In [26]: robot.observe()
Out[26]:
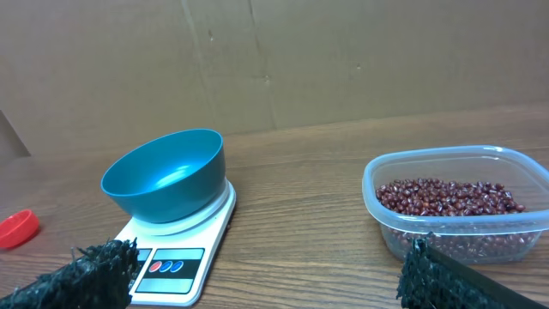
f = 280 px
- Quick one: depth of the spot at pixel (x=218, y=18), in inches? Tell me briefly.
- Looks like 21.8 inches.
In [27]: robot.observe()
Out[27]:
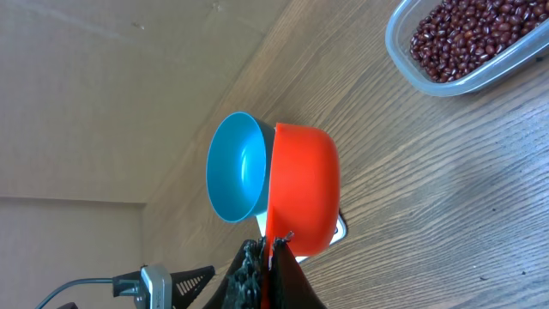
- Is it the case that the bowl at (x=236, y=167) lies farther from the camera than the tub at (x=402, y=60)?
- Yes
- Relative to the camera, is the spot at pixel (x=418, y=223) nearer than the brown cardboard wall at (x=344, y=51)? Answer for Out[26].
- Yes
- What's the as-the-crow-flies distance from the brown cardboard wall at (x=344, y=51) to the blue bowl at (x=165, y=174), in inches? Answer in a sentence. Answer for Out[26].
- They're about 15.6 inches apart.
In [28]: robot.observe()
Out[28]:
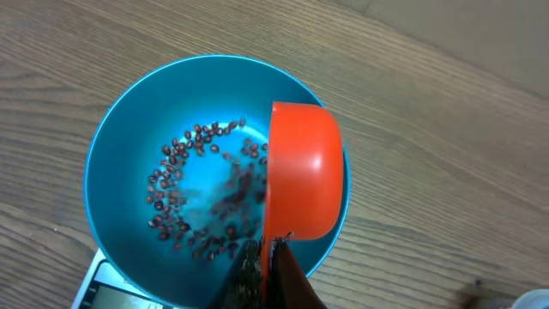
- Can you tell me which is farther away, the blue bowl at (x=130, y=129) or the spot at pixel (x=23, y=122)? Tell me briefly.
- Looks like the spot at pixel (x=23, y=122).
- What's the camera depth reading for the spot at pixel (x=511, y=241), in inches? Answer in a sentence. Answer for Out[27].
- It's 9.7 inches away.
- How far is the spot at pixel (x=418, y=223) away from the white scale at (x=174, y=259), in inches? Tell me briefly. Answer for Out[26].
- Close to 10.3 inches.
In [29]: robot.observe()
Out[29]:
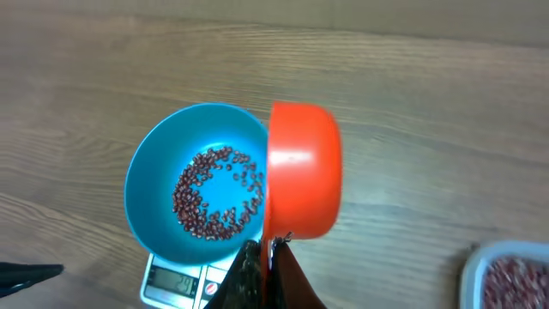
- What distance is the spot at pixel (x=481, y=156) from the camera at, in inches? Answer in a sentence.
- It's roughly 12.9 inches from the lens.
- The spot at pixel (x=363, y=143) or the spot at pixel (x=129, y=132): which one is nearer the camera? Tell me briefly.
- The spot at pixel (x=363, y=143), it seems.
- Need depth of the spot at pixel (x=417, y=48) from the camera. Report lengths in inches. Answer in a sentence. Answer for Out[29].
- It's 15.4 inches away.
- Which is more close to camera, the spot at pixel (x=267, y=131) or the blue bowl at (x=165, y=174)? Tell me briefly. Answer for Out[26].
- The blue bowl at (x=165, y=174).
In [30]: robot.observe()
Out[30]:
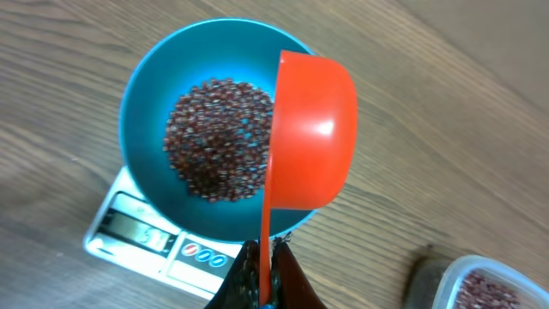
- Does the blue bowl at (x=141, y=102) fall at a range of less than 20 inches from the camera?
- Yes
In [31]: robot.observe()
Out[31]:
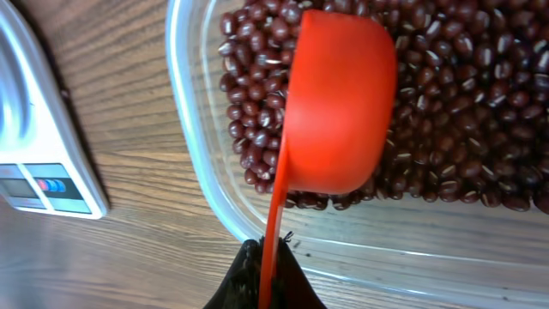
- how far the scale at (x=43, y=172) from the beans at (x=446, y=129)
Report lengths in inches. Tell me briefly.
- About 12.4 inches apart.
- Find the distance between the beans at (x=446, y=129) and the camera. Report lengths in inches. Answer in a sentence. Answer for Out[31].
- That's 4.1 inches.
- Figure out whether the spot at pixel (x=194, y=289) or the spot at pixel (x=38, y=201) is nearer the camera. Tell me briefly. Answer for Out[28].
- Going with the spot at pixel (x=194, y=289).
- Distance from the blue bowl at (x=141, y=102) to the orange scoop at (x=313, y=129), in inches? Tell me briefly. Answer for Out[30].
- Close to 6.1 inches.
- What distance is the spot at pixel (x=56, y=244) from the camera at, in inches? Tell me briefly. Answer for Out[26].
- Around 17.0 inches.
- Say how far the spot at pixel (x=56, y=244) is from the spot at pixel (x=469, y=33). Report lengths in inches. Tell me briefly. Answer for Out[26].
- Somewhere around 30.2 inches.
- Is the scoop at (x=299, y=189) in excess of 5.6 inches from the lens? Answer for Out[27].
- No
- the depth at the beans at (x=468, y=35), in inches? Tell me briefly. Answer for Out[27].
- Estimated at 9.8 inches.
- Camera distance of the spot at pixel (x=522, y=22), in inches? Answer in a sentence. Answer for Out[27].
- The camera is 8.7 inches from the spot at pixel (x=522, y=22).
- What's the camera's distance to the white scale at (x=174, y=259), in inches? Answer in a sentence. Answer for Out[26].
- I'd estimate 12.7 inches.
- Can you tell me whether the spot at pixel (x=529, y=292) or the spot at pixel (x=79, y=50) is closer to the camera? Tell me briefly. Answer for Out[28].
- The spot at pixel (x=529, y=292).
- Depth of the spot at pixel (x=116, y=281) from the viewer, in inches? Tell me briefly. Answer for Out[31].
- Roughly 12.4 inches from the viewpoint.
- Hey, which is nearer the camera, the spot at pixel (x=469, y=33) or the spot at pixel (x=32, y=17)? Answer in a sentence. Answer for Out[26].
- The spot at pixel (x=469, y=33) is nearer the lens.
